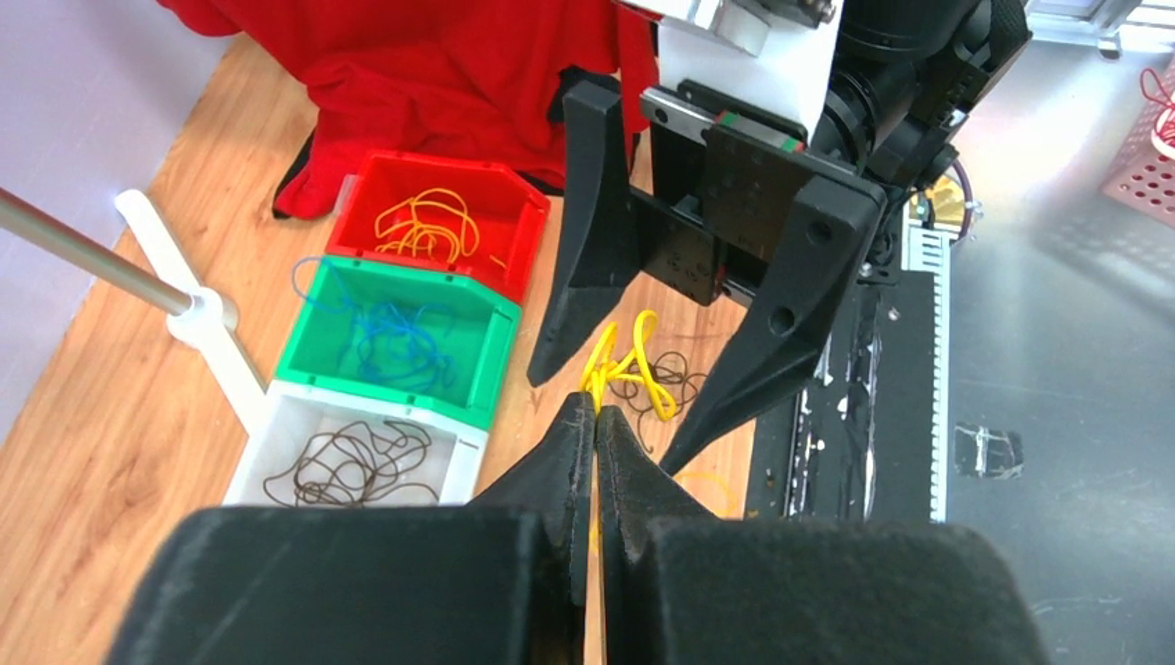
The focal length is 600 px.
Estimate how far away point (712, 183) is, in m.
0.21
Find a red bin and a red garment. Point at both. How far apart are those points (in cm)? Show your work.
Red bin: pixel (413, 236), depth ~ 61.6 cm
Red garment: pixel (426, 72), depth ~ 62.9 cm
Difference across the image ~ 17.6 cm
Depth difference = 62.9 - 61.6 = 1.3 cm
Straight-line distance = sqrt(difference across the image**2 + depth difference**2) = sqrt(17.6**2 + 1.3**2) = 17.6 cm
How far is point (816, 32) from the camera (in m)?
0.17
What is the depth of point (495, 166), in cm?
56.9
